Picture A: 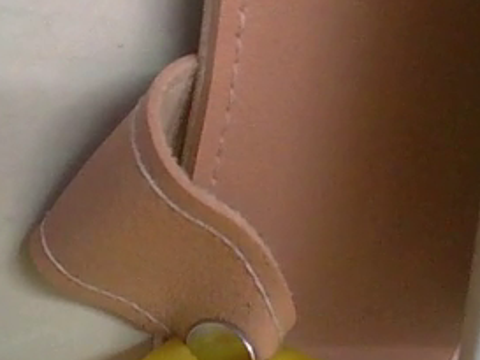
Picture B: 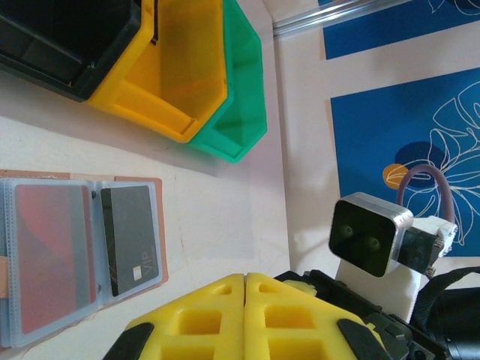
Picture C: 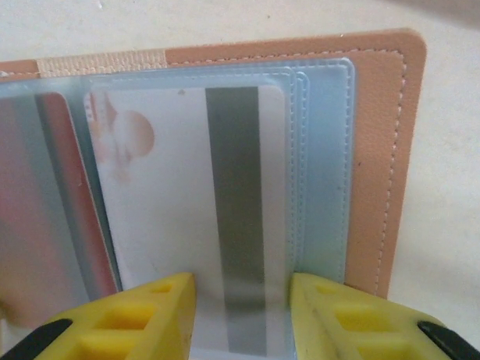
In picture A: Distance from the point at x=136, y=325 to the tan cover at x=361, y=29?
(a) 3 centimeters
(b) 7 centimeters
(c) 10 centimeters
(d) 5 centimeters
(d) 5 centimeters
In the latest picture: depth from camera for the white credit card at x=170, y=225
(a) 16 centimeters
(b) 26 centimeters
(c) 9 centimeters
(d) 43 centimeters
(c) 9 centimeters
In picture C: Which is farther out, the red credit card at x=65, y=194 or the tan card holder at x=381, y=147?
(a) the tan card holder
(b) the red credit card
(b) the red credit card
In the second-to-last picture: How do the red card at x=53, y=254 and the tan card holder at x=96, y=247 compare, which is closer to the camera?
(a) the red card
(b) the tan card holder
(a) the red card
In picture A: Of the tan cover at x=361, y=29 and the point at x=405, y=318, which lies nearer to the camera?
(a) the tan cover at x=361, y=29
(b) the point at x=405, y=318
(a) the tan cover at x=361, y=29
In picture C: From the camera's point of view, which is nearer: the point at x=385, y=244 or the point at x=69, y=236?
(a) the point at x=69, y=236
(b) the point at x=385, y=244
(b) the point at x=385, y=244
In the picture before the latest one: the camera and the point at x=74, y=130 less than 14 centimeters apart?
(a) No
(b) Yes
(a) No
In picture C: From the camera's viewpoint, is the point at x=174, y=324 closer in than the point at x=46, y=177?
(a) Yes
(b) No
(a) Yes
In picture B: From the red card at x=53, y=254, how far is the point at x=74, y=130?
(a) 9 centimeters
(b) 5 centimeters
(a) 9 centimeters
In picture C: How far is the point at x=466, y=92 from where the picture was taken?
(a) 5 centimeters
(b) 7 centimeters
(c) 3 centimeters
(b) 7 centimeters
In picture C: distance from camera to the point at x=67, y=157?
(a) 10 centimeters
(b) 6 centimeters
(a) 10 centimeters
